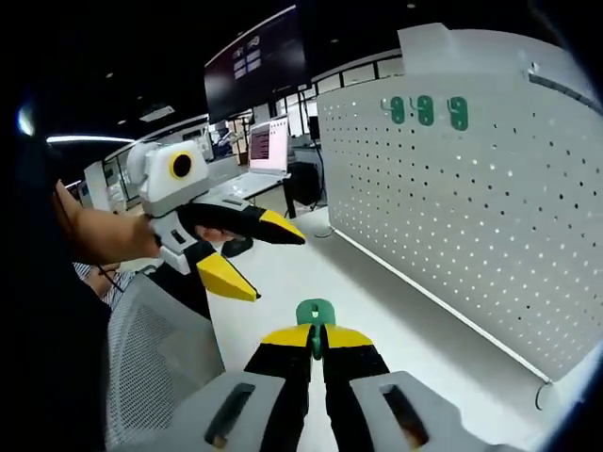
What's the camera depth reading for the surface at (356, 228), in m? 0.471 metres.
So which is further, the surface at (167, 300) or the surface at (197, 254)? The surface at (167, 300).
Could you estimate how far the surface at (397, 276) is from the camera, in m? 0.384 metres.
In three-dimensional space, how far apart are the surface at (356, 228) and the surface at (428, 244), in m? 0.199 metres.
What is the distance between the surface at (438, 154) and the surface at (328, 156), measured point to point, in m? 0.291 metres.
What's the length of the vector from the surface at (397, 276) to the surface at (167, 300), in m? 0.442 metres.
